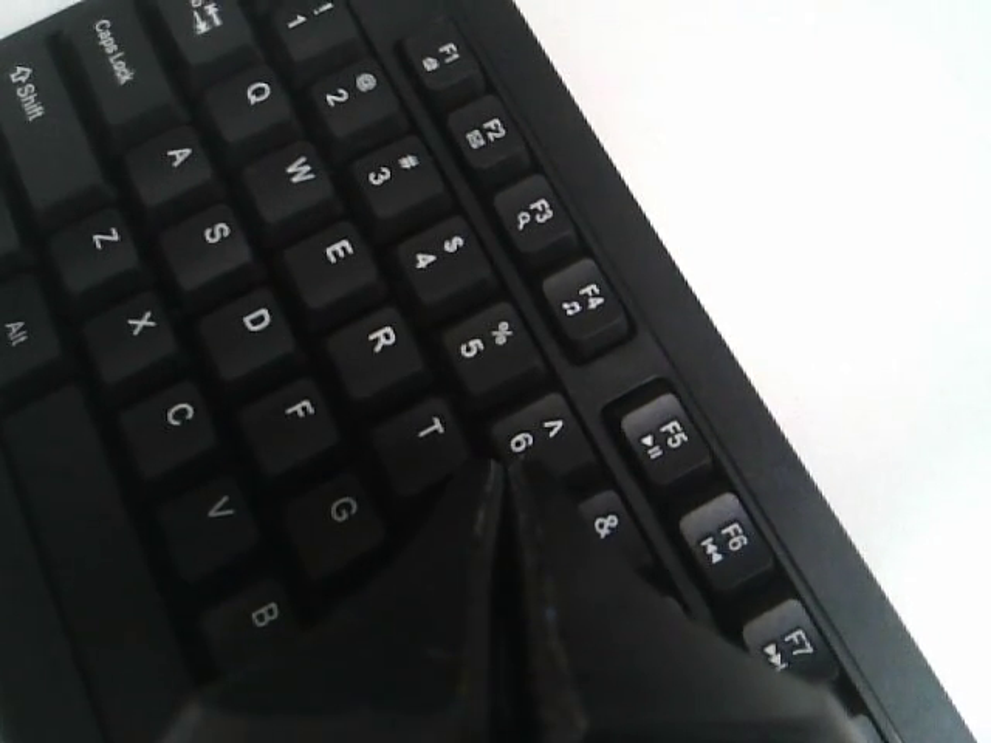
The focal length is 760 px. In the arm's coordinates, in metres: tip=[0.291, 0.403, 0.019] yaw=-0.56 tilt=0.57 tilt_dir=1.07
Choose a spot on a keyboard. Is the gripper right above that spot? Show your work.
Keyboard: at (329, 251)
Where the gripper would land: (504, 551)
Offset right in the image ≈ -0.033 m
Offset up in the image ≈ 0.053 m
Image right, in the arm's axes = (cos(yaw), sin(yaw)) = (cos(-0.56), sin(-0.56)) = (0.847, -0.531)
Image up, in the arm's axes = (-sin(yaw), cos(yaw)) = (0.531, 0.847)
Move = offset right × image right + offset up × image up = -0.033 × (0.847, -0.531) + 0.053 × (0.531, 0.847) = (0.000, 0.062) m
New position = tip + move = (0.291, 0.403) + (0.000, 0.062) = (0.291, 0.465) m
Distance to move = √(0.000² + 0.062²) = 0.062 m
Lined up (within 0.02 m)? 0.062 ≥ 0.02, so no
